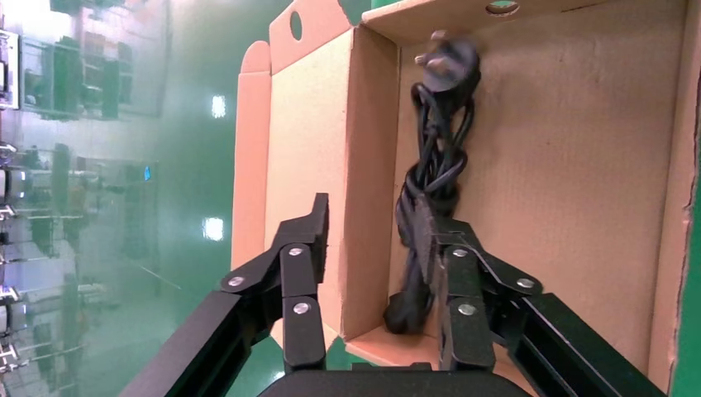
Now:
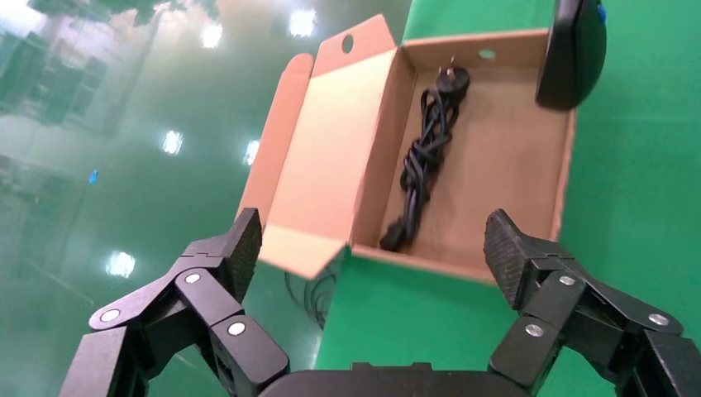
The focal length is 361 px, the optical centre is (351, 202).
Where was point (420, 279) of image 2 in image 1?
hidden
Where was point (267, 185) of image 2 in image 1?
[253, 228]
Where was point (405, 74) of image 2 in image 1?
[379, 58]
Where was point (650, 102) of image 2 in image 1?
out of view
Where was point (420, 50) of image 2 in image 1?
[389, 22]
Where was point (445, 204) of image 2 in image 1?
hidden
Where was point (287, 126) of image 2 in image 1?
[257, 149]
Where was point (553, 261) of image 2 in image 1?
on the gripper
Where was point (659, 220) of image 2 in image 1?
out of view
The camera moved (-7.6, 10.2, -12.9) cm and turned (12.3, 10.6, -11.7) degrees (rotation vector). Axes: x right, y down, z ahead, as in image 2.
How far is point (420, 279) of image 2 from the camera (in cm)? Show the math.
Match in image 1: hidden, so can't triangulate
Estimated depth ≈ 37.1 cm
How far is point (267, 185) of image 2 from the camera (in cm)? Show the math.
Match in image 1: (253, 228)
Lens distortion: small
Corrected for the turn = (253, 228) rotated by (-12.3, -10.6, 11.7) degrees = (160, 283)
Parallax in x = 160 − 267 = -107 px
Pixels from centre = 160 − 351 = -191 px
Depth = (focal length × move right − pixels from centre × move ahead) / parallax = (361 × (-7.6) − (-191) × (-12.9)) / (-107) = (-2743.6 − 2463.9) / (-107) = -5207.5 / (-107) = 48.7 cm
